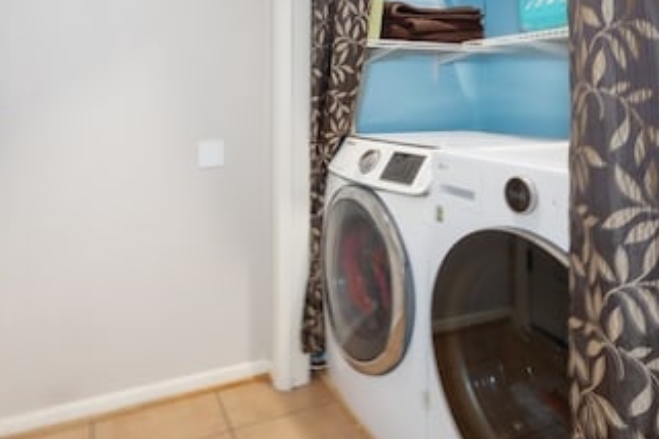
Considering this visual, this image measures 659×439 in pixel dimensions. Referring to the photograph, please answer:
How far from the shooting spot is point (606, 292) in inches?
29.0

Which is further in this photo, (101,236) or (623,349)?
(101,236)

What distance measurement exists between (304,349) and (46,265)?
1.00m

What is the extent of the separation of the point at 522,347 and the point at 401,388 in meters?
0.53

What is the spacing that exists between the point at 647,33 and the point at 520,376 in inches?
30.9

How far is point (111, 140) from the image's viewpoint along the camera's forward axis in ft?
5.89

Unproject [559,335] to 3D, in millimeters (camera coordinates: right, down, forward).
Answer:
(466, 221, 1046)

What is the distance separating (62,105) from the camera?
1701 millimetres

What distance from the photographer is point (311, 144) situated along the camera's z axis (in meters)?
1.95

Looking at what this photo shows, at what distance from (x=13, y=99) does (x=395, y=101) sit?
1407mm

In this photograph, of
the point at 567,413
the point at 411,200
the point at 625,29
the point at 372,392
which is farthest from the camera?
the point at 372,392

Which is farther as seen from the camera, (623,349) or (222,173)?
(222,173)

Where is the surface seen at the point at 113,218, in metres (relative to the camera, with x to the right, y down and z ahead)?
(-0.79, -0.02, 1.86)

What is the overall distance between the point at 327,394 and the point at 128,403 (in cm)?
75

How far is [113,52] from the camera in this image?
1.72 meters

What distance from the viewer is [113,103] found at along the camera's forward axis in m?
1.77

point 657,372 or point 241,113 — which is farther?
point 241,113

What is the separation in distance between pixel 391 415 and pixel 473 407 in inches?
17.0

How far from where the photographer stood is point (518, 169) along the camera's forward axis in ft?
3.29

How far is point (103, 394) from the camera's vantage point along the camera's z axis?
1.97m

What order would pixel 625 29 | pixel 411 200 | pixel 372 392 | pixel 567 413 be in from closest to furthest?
pixel 625 29, pixel 567 413, pixel 411 200, pixel 372 392

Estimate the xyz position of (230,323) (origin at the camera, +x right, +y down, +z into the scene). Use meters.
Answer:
(-0.40, 0.40, 2.14)

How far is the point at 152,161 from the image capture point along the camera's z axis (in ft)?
6.13
